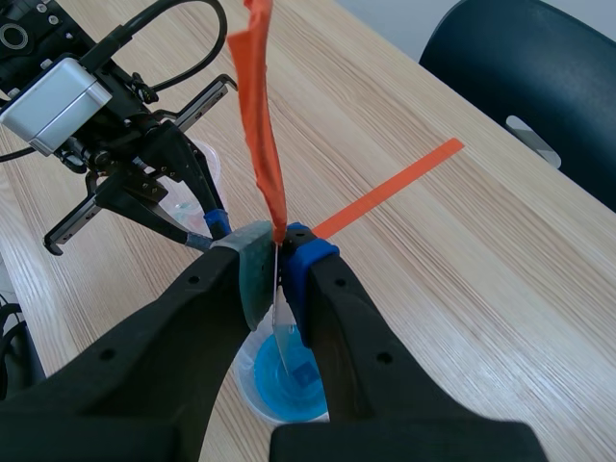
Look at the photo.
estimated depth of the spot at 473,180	46.3 centimeters
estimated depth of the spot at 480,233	43.0 centimeters
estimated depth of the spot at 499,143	48.8 centimeters
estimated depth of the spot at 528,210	44.1 centimeters
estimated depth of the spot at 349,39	59.6 centimeters
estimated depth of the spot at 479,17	53.2 centimeters
